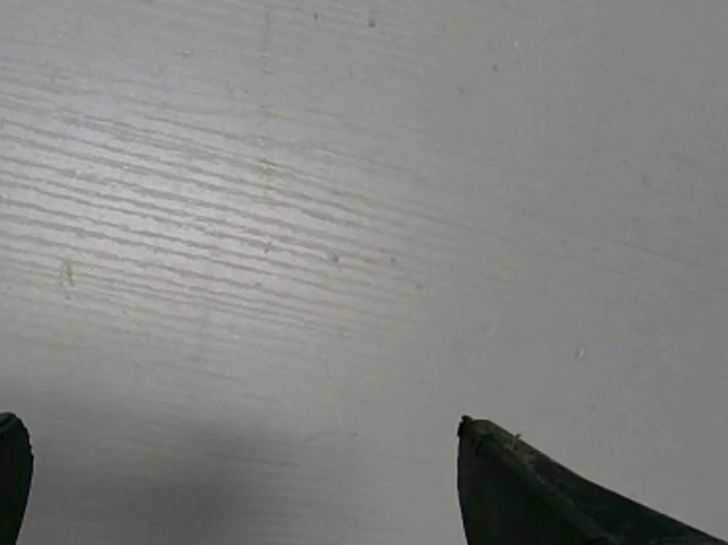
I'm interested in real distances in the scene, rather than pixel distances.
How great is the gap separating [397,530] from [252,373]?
6.8cm

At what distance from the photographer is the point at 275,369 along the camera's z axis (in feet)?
0.741

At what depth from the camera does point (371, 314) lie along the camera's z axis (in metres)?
0.238

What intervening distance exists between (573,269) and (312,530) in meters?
0.120

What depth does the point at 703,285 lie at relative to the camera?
28.3cm

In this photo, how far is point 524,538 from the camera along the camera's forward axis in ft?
0.359

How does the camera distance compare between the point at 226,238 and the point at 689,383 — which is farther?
the point at 689,383

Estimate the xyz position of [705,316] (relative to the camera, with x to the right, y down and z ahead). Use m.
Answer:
(0.118, 0.016, 0.283)

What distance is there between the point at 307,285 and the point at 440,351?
0.159 feet

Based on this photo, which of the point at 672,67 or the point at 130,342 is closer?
the point at 130,342

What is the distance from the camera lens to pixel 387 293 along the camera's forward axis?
0.788 ft

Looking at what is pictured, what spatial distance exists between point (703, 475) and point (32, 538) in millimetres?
225

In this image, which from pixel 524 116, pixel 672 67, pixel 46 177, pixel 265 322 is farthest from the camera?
pixel 672 67

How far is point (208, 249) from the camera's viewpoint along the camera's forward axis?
22.1cm

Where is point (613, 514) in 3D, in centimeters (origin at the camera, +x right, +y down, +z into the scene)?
(3.0, 3.0, 9.6)

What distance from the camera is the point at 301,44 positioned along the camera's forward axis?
0.234m

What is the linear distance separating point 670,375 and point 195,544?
0.171 metres

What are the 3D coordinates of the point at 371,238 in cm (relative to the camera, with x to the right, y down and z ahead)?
(0.2, -1.0, 23.9)

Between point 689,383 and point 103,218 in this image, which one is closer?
point 103,218

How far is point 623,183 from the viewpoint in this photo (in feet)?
0.897

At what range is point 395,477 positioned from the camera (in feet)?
0.780

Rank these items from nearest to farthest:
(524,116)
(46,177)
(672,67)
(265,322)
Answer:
1. (46,177)
2. (265,322)
3. (524,116)
4. (672,67)

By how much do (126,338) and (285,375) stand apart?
0.157ft
